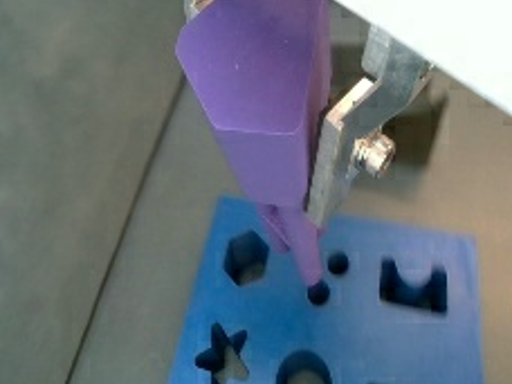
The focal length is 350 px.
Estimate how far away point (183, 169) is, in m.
0.44
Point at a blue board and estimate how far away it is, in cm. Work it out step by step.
Location: (394, 344)
Edge pixels: (178, 351), (479, 351)
Apparent span = 479 - 178 = 301 px
Actual span ≈ 23.0 cm
Depth = focal length × actual span / apparent span = 350 × 23.0 / 301 = 26.7 cm
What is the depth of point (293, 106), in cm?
11.5
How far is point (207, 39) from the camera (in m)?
0.13
